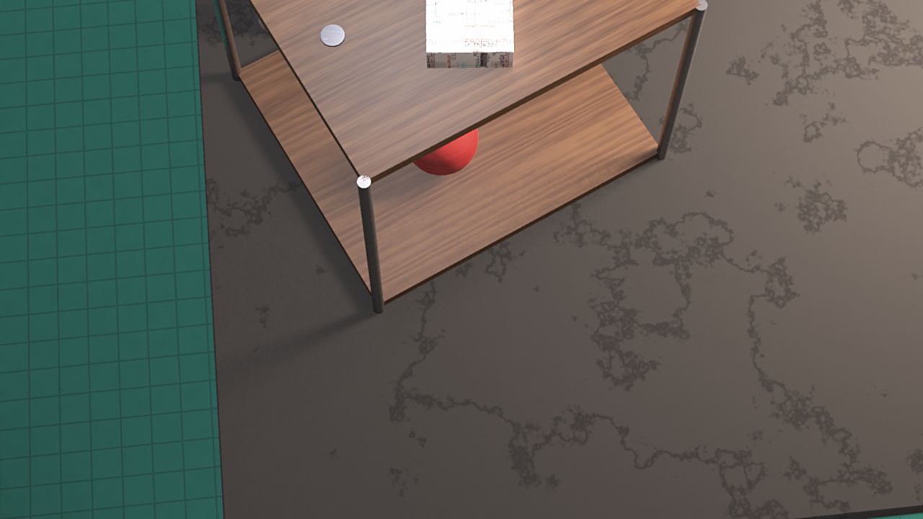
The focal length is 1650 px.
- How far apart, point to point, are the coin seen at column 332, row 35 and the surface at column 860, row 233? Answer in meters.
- My estimate is 0.62 metres.
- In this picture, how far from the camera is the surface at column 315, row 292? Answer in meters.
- The surface at column 315, row 292 sits about 1.71 metres away.
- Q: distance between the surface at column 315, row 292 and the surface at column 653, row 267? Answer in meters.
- My estimate is 0.35 metres.
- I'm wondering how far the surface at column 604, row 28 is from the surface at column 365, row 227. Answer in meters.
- Somewhere around 0.28 metres.
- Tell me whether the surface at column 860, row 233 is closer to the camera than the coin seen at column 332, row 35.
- nope
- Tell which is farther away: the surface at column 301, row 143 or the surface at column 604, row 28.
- The surface at column 301, row 143, it's more distant.
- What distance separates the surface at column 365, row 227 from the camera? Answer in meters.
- Estimated at 1.49 metres.
